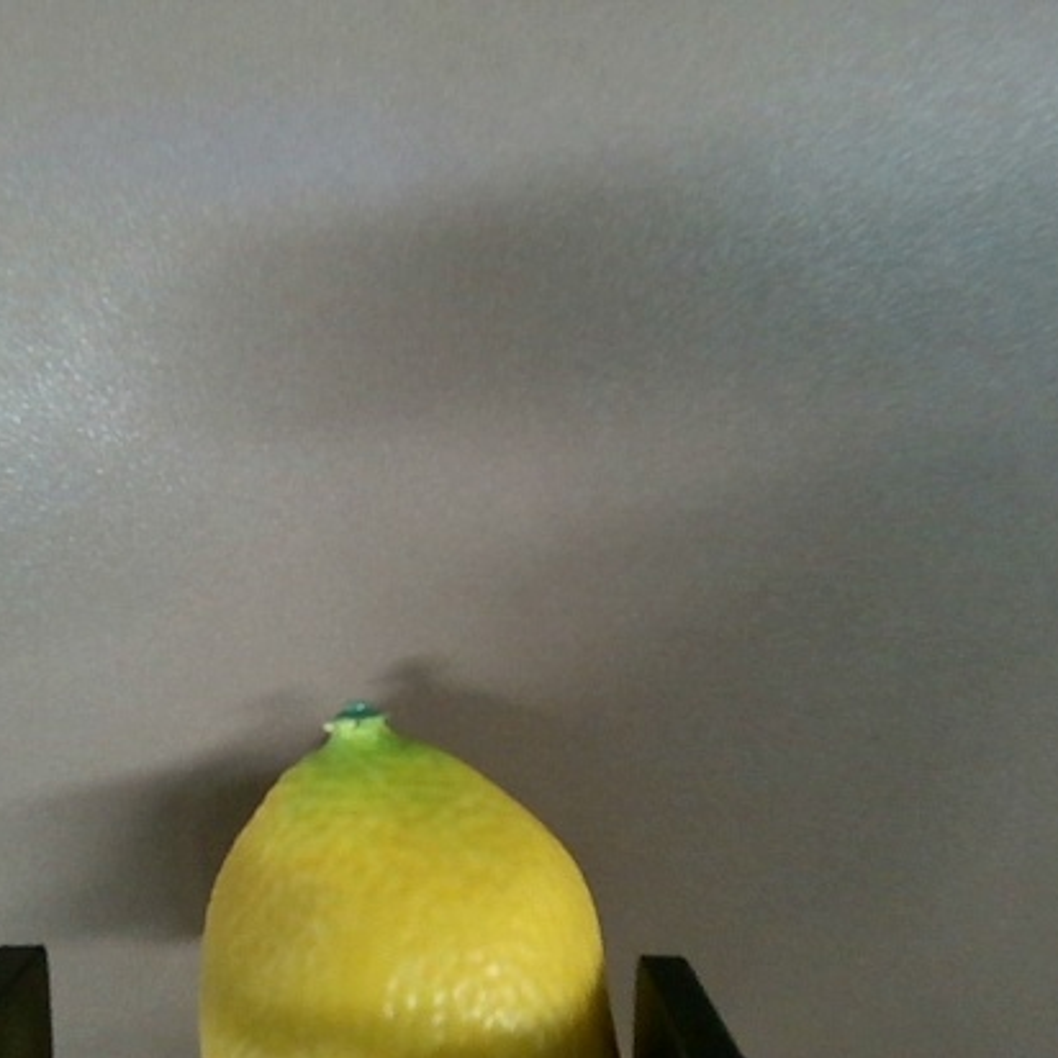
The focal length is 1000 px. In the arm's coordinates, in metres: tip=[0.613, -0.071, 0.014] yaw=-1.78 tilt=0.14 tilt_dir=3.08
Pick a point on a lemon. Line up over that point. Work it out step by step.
Lemon: at (407, 1033)
Going straight down, the gripper lands at: (343, 1003)
Gap right in the picture ≈ 0.010 m
Gap up in the picture ≈ 0.024 m, after correcting for the viewing angle (in raw pixels, the point is below the landing spot)
Picture right, in the arm's axes = (cos(yaw), sin(yaw)) = (cos(-1.78), sin(-1.78)) = (-0.208, -0.978)
Picture up, in the arm's axes = (-sin(yaw), cos(yaw)) = (0.978, -0.208)
Move = gap right × picture right + gap up × picture up = 0.010 × (-0.208, -0.978) + 0.024 × (0.978, -0.208) = (0.021, -0.015) m
New position = tip + move = (0.613, -0.071) + (0.021, -0.015) = (0.634, -0.086) m
Length of the move = √(0.021² + (-0.015)²) = 0.026 m
Lined up to begin with (within 0.02 m)? 0.026 ≥ 0.02, so no
